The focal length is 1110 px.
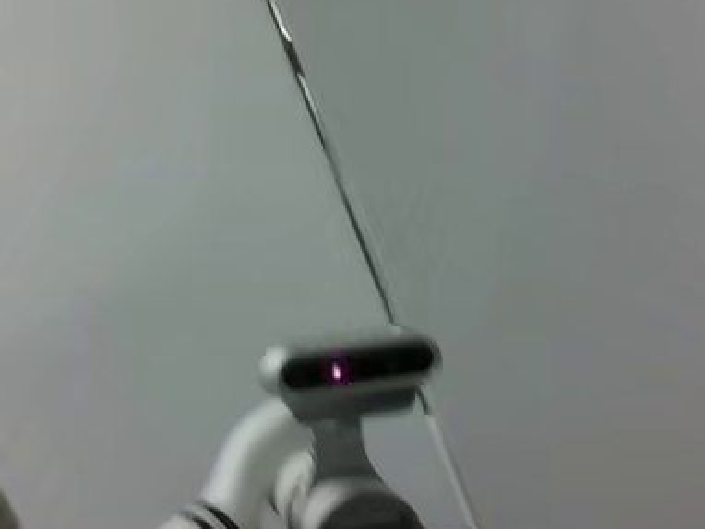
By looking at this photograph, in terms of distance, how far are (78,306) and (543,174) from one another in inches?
16.24

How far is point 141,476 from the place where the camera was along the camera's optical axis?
87.6cm

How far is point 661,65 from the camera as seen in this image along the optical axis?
1013 millimetres

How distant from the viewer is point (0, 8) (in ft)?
3.40

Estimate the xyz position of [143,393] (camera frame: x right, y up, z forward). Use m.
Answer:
(-0.170, -0.105, 0.903)

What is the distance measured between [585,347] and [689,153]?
0.675 feet

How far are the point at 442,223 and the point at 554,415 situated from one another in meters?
0.19

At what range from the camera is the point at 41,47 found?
3.353ft

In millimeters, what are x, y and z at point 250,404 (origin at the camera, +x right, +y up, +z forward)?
(-83, -113, 897)

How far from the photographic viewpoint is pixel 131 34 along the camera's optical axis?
1.03 m

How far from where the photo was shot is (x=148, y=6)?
1036mm

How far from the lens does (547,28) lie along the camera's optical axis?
1.03 metres

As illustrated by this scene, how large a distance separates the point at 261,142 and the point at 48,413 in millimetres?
294

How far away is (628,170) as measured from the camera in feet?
3.19

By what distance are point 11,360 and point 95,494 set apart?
136 mm

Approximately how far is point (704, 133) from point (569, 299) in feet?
0.66

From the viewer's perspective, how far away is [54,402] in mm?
902

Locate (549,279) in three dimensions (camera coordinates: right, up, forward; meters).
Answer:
(0.163, -0.012, 0.932)
